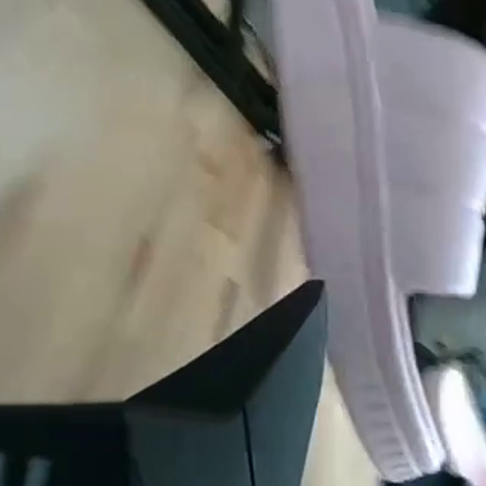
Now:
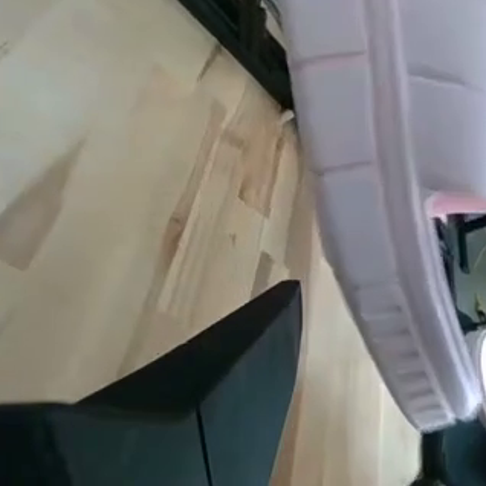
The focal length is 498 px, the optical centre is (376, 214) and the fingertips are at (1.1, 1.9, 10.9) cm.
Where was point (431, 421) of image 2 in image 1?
[401, 476]
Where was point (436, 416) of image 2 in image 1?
[405, 472]
